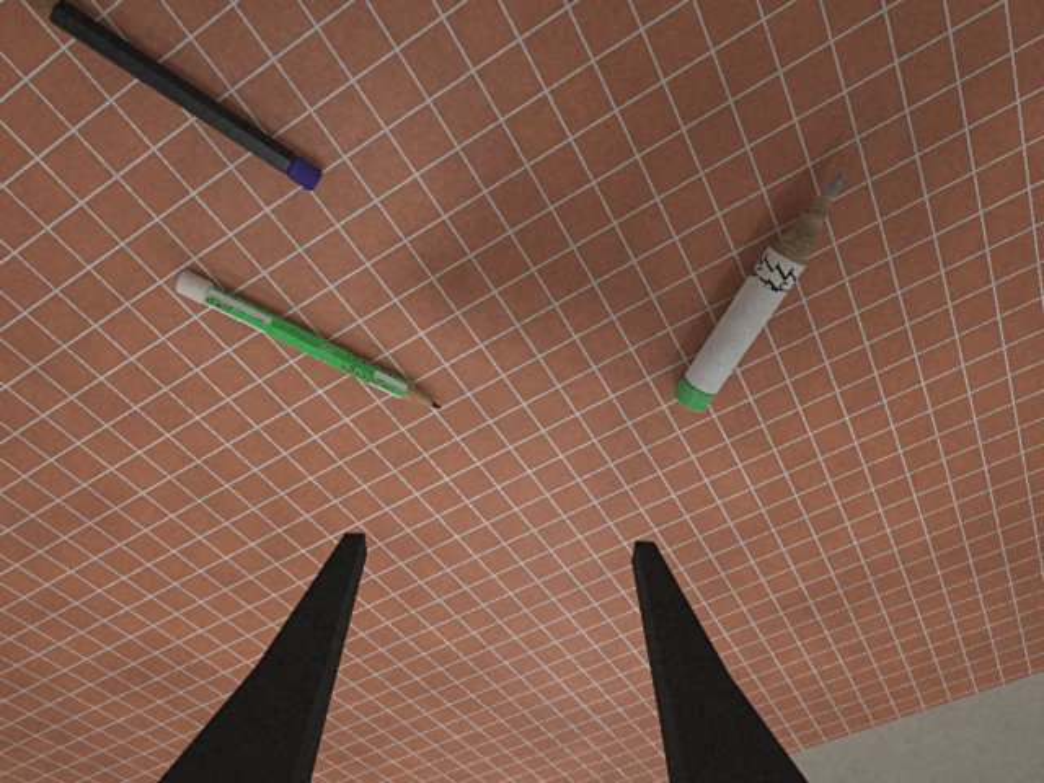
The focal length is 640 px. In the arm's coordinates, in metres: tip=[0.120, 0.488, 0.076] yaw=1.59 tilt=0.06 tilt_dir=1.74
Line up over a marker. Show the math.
Marker: pixel (754, 305)
Spot straight below the gripper: (492, 336)
Gap right in the picture ≈ 0.087 m
Gap up in the picture ≈ 0.019 m
Picture right, in the arm's axes = (cos(yaw), sin(yaw)) = (cos(1.59), sin(1.59)) = (-0.019, 1.000)
Picture up, in the arm's axes = (-sin(yaw), cos(yaw)) = (-1.000, -0.019)
Move = gap right × picture right + gap up × picture up = 0.087 × (-0.019, 1.000) + 0.019 × (-1.000, -0.019) = (-0.021, 0.087) m
Goal = tip + move = (0.120, 0.488) + (-0.021, 0.087) = (0.099, 0.575) m
Length of the move = √((-0.021)² + 0.087²) = 0.089 m
Already lined up (within 0.02 m)? 0.089 ≥ 0.02, so no
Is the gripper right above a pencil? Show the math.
Pencil: pixel (297, 338)
Spot straight below the gripper: (492, 336)
Gap right in the picture ≈ -0.067 m
Gap up in the picture ≈ 0.001 m
Picture right, in the arm's axes = (cos(yaw), sin(yaw)) = (cos(1.59), sin(1.59)) = (-0.019, 1.000)
Picture up, in the arm's axes = (-sin(yaw), cos(yaw)) = (-1.000, -0.019)
Move = gap right × picture right + gap up × picture up = -0.067 × (-0.019, 1.000) + 0.001 × (-1.000, -0.019) = (0.000, -0.067) m
Goal = tip + move = (0.120, 0.488) + (0.000, -0.067) = (0.120, 0.421) m
Length of the move = √(0.000² + (-0.067)²) = 0.067 m
Lined up (within 0.02 m)? 0.067 ≥ 0.02, so no
